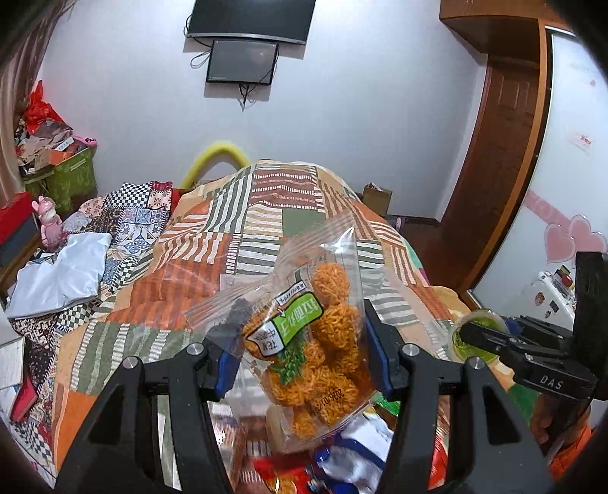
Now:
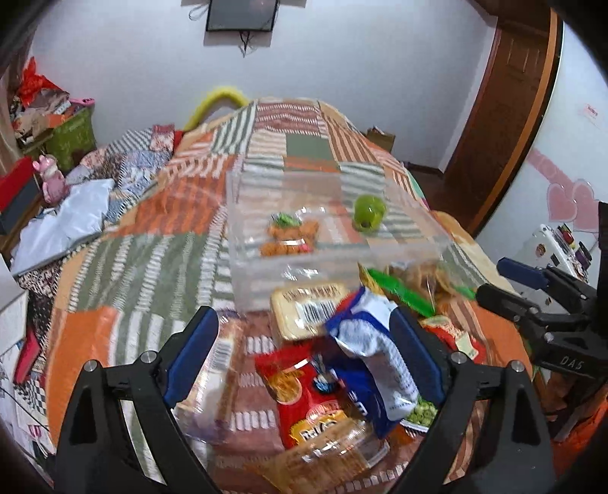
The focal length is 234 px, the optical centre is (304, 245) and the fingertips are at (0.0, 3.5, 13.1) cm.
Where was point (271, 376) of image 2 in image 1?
[269, 480]
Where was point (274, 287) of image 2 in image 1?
[269, 404]
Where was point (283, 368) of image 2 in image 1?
[280, 474]
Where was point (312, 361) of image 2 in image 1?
[305, 469]
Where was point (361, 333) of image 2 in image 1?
[347, 461]
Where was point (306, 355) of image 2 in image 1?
[300, 463]
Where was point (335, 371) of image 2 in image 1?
[325, 483]
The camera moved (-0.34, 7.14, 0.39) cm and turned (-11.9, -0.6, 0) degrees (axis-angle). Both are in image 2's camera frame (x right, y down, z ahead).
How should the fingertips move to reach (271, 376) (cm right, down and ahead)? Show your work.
Match in image 1: (269, 480)
Lens distortion: too large to triangulate
Depth ≈ 15.1 cm
Right of the camera ≈ -2.4 cm
Down from the camera ≈ 9.6 cm
Offset = (right, down, depth) - fingertips = (-2.4, 9.6, 15.1) - (0.0, 3.5, 13.1) = (-2.4, 6.1, 2.0) cm
Between the fingers? no
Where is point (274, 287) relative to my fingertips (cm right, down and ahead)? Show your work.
Match in image 1: (269, 404)
Lens distortion: too large to triangulate
Depth ≈ 20.1 cm
Right of the camera = (x - centre x) · depth / focal length = (274 - 304) · 20.1 / 234 = -2.6 cm
Down from the camera = (y - centre y) · depth / focal length = (287 - 245) · 20.1 / 234 = 3.6 cm
Offset = (right, down, depth) - fingertips = (-2.6, 3.6, 20.1) - (0.0, 3.5, 13.1) = (-2.6, 0.1, 7.0) cm
Between the fingers? no
